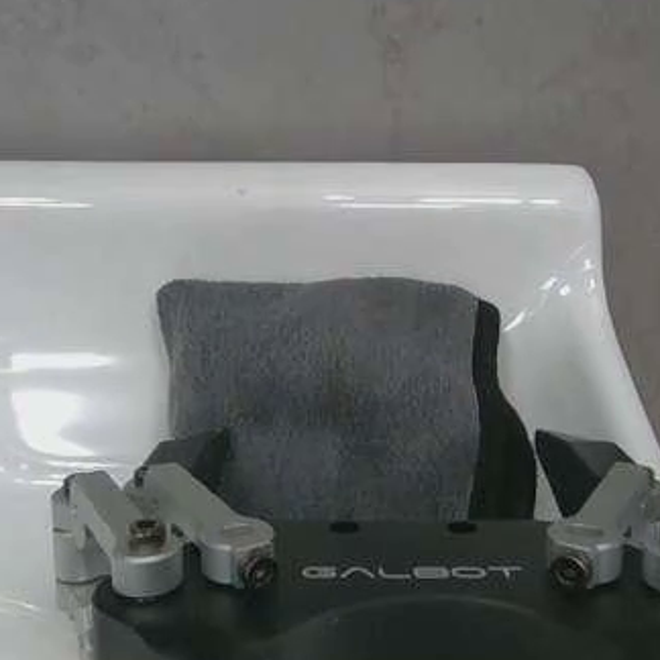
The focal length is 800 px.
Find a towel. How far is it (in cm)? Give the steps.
Location: (324, 373)
Opposite edges: (169, 403), (503, 399)
Size in pixels = sqrt((503 - 169)**2 + (403 - 399)**2) = 334 px
Physical size ~ 9.6 cm
Distance = focal length * physical size / size in pixels = 800 * 9.6 / 334 = 23.0 cm
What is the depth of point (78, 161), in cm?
28.3
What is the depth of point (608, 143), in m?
0.300
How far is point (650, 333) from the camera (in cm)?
37.8
